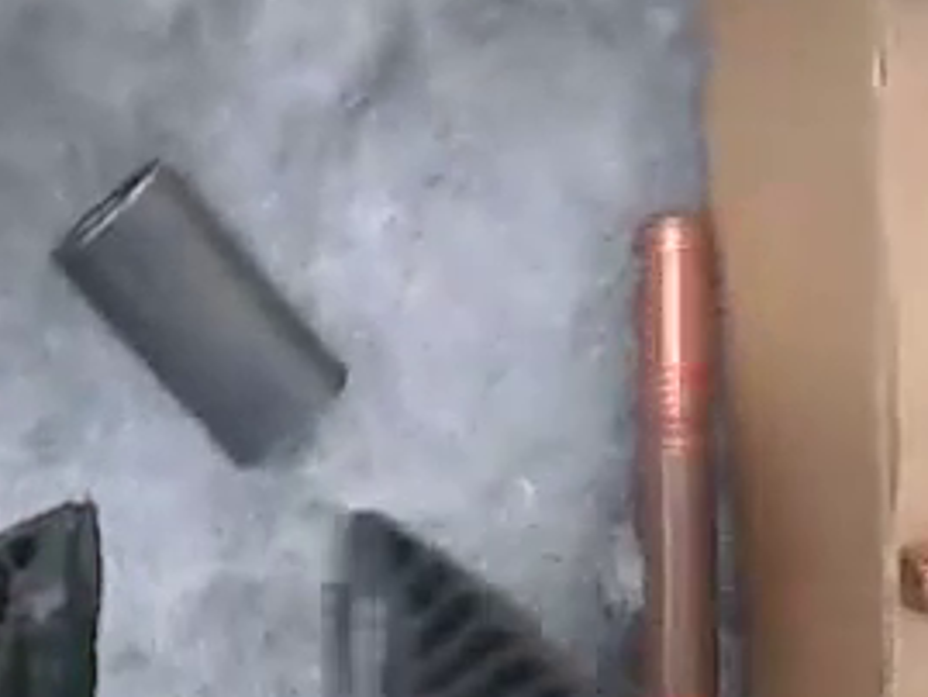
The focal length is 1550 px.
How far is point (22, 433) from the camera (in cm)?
18.7
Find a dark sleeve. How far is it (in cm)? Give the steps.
Pixel: (194, 312)
Opposite edges: (104, 201), (308, 440)
Size in pixels = sqrt((308 - 104)**2 + (440 - 201)**2) = 314 px
Physical size ~ 3.9 cm
Depth = focal length * physical size / size in pixels = 1550 * 3.9 / 314 = 19.3 cm
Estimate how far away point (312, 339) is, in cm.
18.9
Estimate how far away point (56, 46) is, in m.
0.19
